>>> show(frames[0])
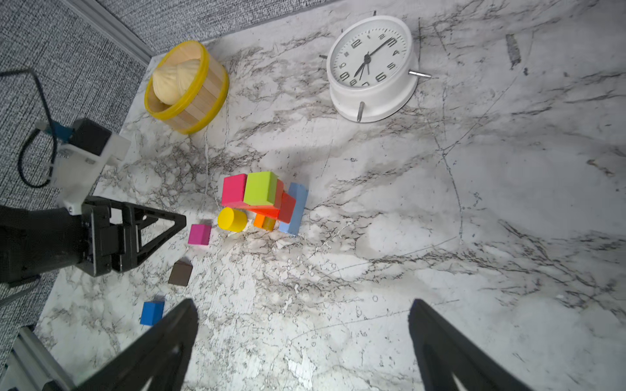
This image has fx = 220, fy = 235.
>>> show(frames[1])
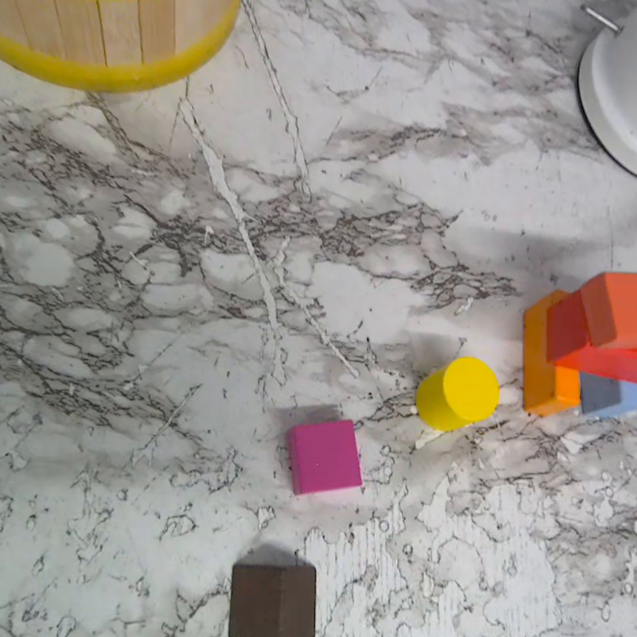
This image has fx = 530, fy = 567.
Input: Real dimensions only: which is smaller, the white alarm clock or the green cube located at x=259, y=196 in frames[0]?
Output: the green cube
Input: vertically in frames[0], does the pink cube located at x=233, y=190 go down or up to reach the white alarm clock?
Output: up
